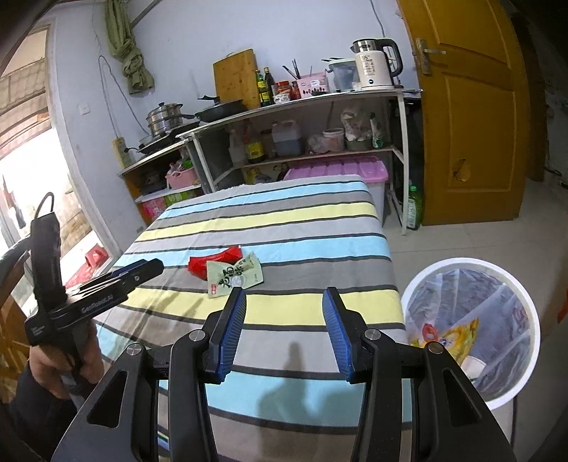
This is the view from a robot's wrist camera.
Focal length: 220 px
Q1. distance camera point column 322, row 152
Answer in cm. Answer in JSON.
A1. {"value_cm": 113.5}

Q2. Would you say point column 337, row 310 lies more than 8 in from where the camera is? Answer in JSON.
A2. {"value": false}

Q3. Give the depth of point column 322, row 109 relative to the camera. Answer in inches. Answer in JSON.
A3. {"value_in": 44.8}

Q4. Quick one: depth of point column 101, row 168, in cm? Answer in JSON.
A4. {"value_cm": 101.2}

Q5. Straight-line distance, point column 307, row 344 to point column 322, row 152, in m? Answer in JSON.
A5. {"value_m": 1.123}

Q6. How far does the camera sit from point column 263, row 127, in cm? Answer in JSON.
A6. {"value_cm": 119.9}

